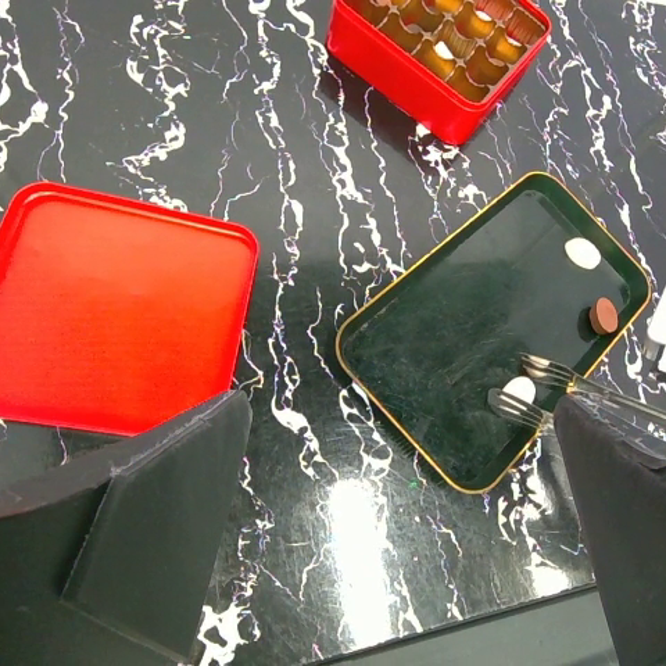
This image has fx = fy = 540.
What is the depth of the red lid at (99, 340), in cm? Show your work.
Real size ≈ 18.7 cm
Edge pixels: (81, 428), (129, 200)
Size in pixels = √((129 - 81)² + (428 - 200)²) = 233 px
Distance = focal length · real size / size in pixels = 540 · 18.7 / 233 = 43.3 cm
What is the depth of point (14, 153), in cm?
43.2
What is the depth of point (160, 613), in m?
0.10
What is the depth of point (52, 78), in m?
0.46
